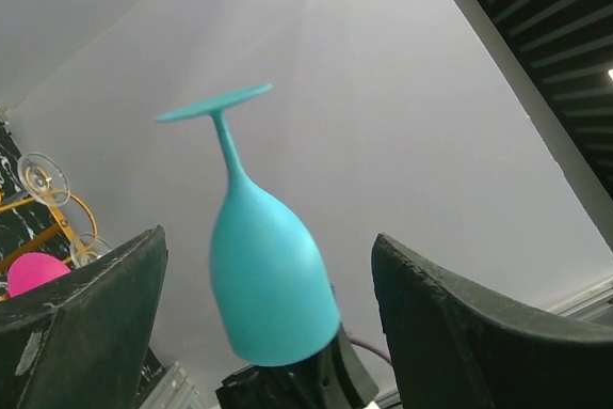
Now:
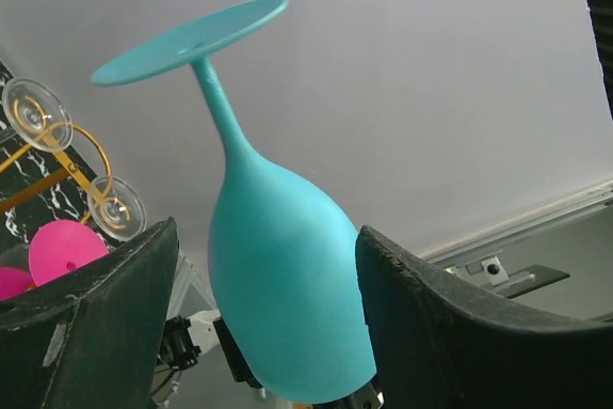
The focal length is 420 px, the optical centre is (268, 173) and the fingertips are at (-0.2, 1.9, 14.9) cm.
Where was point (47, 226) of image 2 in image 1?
[26, 256]
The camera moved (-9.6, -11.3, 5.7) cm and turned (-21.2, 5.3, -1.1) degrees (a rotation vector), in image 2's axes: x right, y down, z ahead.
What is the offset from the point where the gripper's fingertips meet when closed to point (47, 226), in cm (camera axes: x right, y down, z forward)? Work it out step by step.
In image 1: (26, 256)
Lens distortion: small
Without the rotation = (26, 256) rotated by (21.2, -5.3, 1.1) degrees = (-29, 94)
Disparity in y = 94 − 226 = -132 px
Pixels from centre = 94 − 173 = -79 px
Depth = (focal length × move down − pixels from centre × move ahead) / disparity = (420 × (-11.3) − (-79) × 5.7) / (-132) = (-4746 − (-450.3)) / (-132) = -4295.7 / (-132) = 32.5 cm
Right of the camera ≈ -17.2 cm
Down from the camera ≈ 4.2 cm
From the fingertips = (right, down, depth) − fingertips = (-17.2, 4.2, 32.5) − (-0.2, 1.9, 14.9) = (-17.0, 2.3, 17.6) cm
Would closing now pinch that exact spot? no
